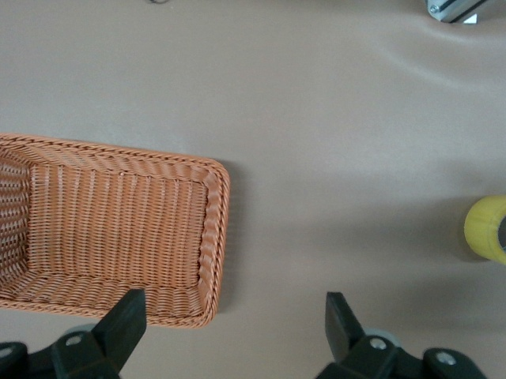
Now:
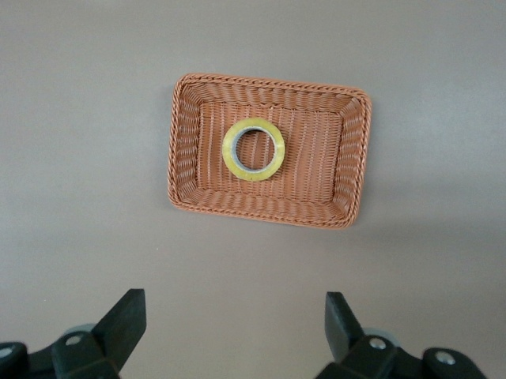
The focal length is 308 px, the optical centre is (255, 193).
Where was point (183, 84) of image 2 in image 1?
out of view
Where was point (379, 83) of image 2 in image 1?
[249, 148]
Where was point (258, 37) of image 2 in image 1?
[107, 88]
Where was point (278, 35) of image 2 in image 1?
[131, 87]
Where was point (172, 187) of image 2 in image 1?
out of view
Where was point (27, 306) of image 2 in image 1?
out of view
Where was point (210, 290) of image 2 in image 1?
out of view
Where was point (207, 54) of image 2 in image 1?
[42, 106]
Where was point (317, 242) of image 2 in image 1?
[182, 333]
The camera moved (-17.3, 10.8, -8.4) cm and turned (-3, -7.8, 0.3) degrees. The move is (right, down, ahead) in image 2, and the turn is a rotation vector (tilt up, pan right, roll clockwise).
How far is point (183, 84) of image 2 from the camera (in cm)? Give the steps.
Same point in image 1: out of view, so can't triangulate
Estimated depth ≈ 53.8 cm
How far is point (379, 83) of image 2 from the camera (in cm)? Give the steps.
Same point in image 1: (249, 148)
Lens distortion: small
Corrected for the turn = (249, 148) rotated by (3, 7.8, -0.3) degrees = (291, 131)
Disparity in x = 291 - 379 = -88 px
Pixels from centre = 291 - 255 = 36 px
Depth = (focal length × move right - pixels from centre × move ahead) / disparity = (308 × (-17.3) - 36 × (-8.4)) / (-88) = (-5328.4 - (-302.4)) / (-88) = -5026 / (-88) = 57.1 cm
